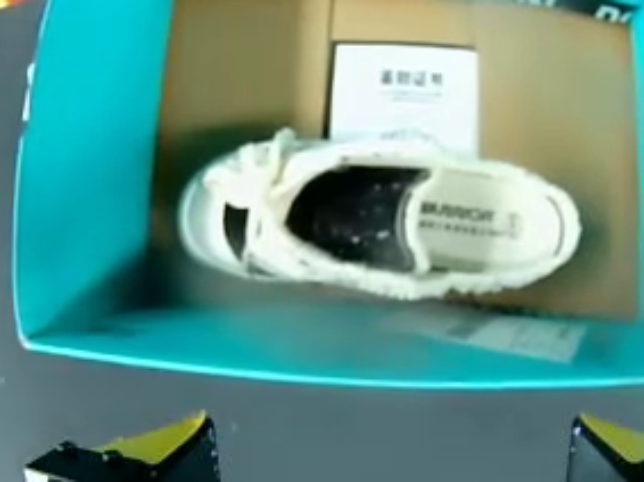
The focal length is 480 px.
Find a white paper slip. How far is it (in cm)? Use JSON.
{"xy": [387, 87], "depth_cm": 34.6}
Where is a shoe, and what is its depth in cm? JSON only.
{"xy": [392, 217], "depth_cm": 25.7}
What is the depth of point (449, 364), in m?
0.209
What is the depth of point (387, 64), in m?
0.345
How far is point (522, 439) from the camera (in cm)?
35.1
